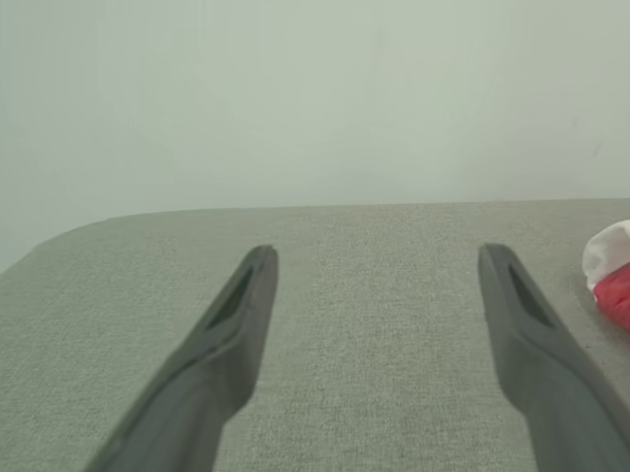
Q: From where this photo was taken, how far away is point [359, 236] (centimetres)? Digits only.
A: 40.9
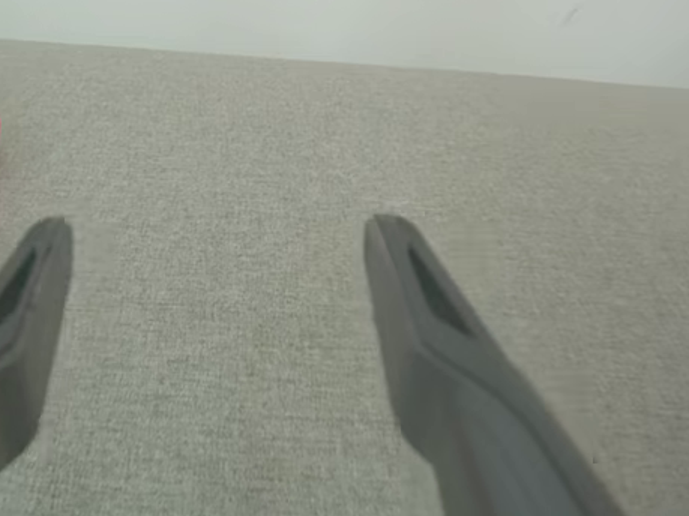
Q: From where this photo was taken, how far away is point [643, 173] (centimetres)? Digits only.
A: 37.7
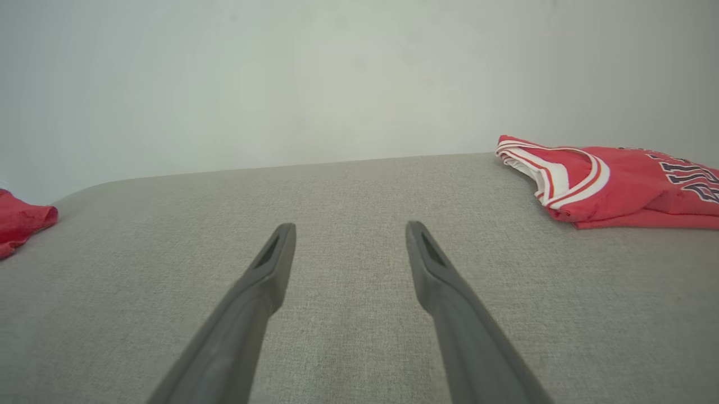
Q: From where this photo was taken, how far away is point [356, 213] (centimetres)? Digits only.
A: 29.9
